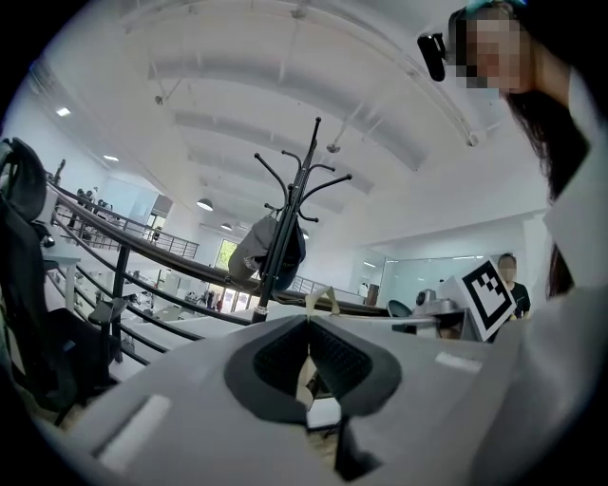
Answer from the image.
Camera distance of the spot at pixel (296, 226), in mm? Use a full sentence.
Looking through the camera, the spot at pixel (296, 226) is about 542 millimeters away.
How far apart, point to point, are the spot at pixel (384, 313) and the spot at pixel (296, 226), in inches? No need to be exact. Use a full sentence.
The segment joining the spot at pixel (384, 313) and the spot at pixel (296, 226) has a length of 38 inches.
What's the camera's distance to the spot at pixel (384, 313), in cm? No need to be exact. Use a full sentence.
The spot at pixel (384, 313) is at a depth of 95 centimeters.
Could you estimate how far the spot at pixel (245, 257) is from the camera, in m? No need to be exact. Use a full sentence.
From the viewpoint of this photo, the spot at pixel (245, 257) is 0.48 meters away.
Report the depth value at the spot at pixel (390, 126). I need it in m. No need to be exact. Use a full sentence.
From where the picture was taken, the spot at pixel (390, 126) is about 1.73 meters away.
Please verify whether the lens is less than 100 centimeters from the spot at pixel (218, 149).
No
